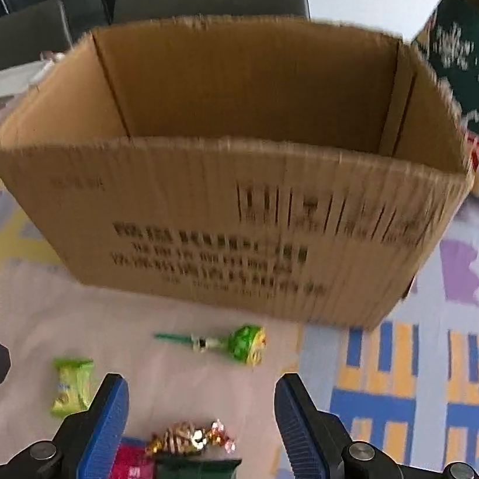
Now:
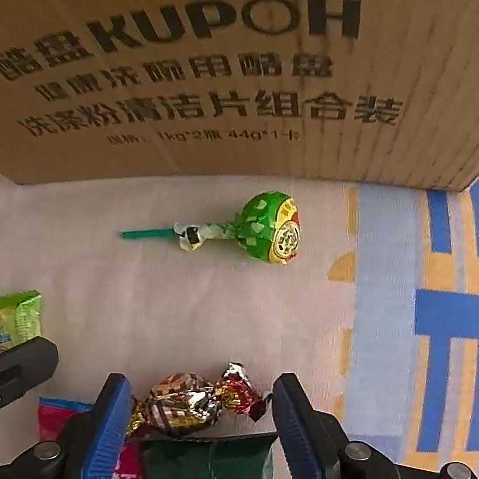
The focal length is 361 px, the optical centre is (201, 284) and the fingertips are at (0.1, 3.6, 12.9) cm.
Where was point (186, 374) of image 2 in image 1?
[190, 422]
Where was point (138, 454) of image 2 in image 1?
[153, 466]
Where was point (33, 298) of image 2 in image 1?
[89, 364]
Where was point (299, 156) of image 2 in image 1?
[271, 305]
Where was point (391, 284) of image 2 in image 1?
[318, 383]
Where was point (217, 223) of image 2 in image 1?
[218, 338]
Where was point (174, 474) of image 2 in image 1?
out of view
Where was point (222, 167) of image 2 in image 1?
[224, 303]
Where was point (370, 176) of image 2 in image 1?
[313, 319]
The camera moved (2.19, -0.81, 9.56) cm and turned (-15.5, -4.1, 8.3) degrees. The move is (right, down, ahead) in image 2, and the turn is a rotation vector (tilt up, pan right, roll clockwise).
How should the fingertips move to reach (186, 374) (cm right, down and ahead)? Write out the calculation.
In image 1: (190, 422)
Lens distortion: too large to triangulate
Depth by eye ~ 12.9 cm
Right of the camera = (x - centre x) * depth / focal length = (186 - 201) * 12.9 / 361 = -0.5 cm
Down from the camera = (y - centre y) * depth / focal length = (374 - 284) * 12.9 / 361 = 3.2 cm
Offset = (right, down, depth) - fingertips = (-0.5, 3.2, 12.9) - (0.1, 3.6, 12.9) = (-0.6, -0.4, 0.0) cm
Between the fingers? yes
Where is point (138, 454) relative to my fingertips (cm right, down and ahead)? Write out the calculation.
In image 1: (153, 466)
Lens distortion: too large to triangulate
Depth by eye ~ 12.4 cm
Right of the camera ~ -2.4 cm
Down from the camera ~ 6.4 cm
Offset = (right, down, depth) - fingertips = (-2.4, 6.4, 12.4) - (0.1, 3.6, 12.9) = (-2.5, 2.8, -0.5) cm
Between the fingers? no
